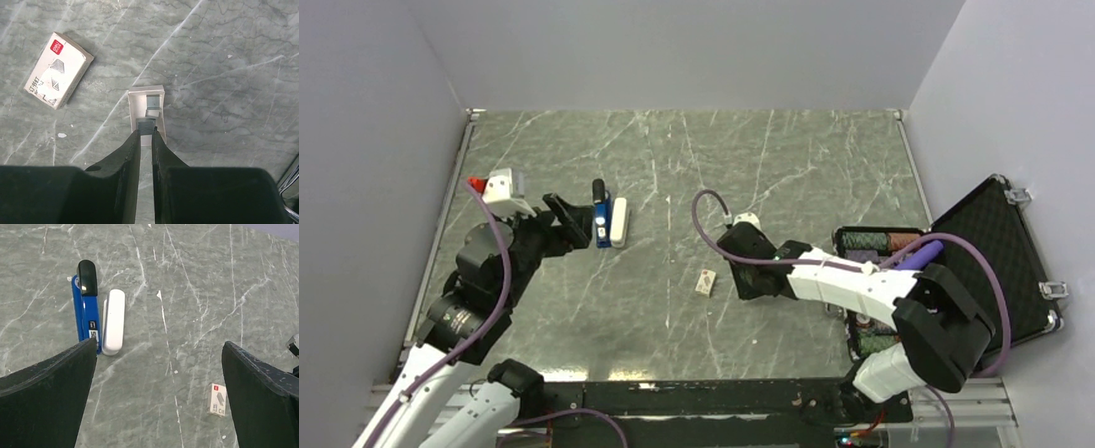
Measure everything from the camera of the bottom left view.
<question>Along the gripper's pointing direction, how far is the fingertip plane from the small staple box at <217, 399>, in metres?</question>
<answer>0.085 m.</answer>
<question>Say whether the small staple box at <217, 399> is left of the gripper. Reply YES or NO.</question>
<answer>NO.</answer>
